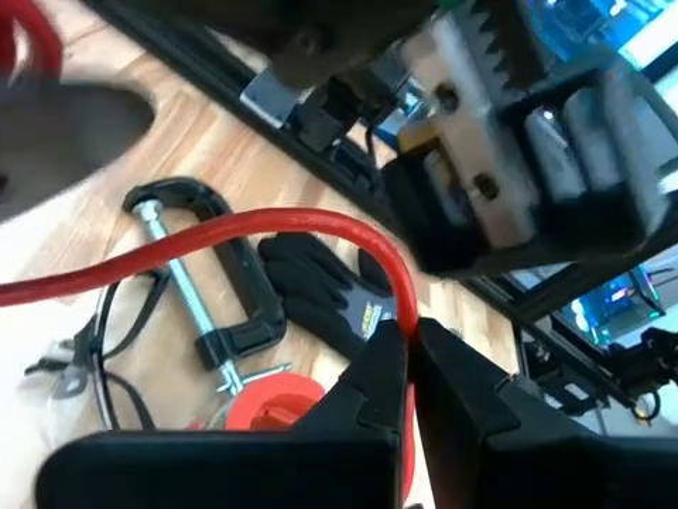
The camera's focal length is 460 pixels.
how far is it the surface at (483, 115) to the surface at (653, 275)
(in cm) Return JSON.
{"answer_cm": 352.2}
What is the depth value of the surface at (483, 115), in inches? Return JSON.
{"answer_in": 3.6}
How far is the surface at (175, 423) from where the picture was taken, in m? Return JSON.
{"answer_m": 0.268}
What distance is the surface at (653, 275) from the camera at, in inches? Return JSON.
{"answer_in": 115.8}
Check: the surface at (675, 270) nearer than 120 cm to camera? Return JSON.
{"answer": false}
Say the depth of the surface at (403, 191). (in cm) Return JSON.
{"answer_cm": 11.8}
